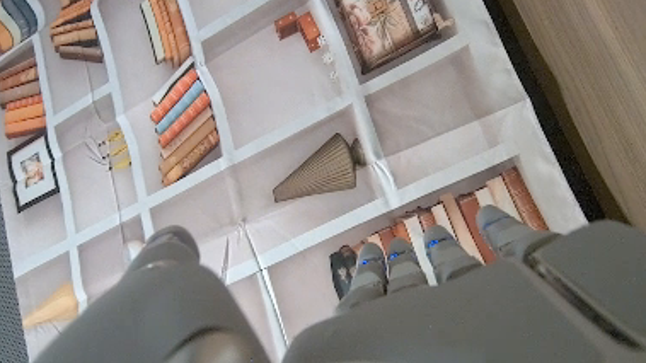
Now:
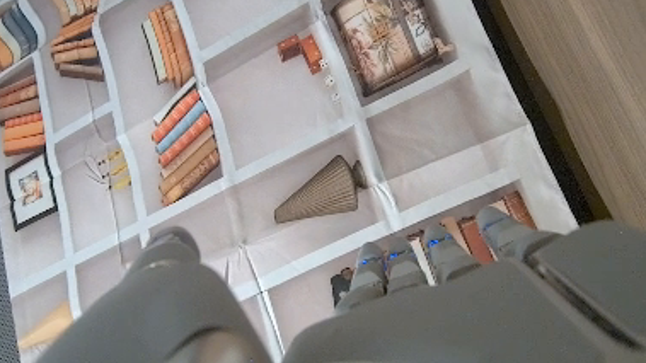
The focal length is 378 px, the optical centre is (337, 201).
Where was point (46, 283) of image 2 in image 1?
[50, 263]
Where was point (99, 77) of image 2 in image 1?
[98, 58]
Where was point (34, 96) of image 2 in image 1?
[34, 78]
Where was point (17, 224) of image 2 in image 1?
[20, 205]
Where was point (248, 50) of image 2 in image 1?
[246, 28]
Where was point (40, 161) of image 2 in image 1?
[41, 142]
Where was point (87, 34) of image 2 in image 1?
[86, 16]
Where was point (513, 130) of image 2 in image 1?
[512, 105]
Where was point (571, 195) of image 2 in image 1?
[569, 170]
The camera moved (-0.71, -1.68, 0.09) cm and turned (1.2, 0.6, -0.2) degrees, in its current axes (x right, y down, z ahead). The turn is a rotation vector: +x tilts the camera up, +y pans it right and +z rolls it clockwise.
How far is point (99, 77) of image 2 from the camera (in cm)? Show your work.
In image 1: (98, 58)
Lens distortion: small, but non-square pixels can throw off triangulation
Depth ≈ 63.9 cm
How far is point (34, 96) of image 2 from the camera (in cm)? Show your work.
In image 1: (34, 78)
Lens distortion: small, but non-square pixels can throw off triangulation
Depth ≈ 67.3 cm
